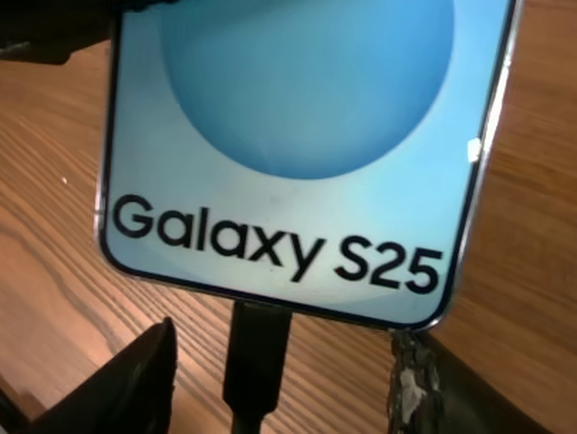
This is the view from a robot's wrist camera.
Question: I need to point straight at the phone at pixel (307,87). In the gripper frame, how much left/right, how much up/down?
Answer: 0.4 cm right, 5.2 cm up

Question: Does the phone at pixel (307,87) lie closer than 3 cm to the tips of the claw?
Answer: nope

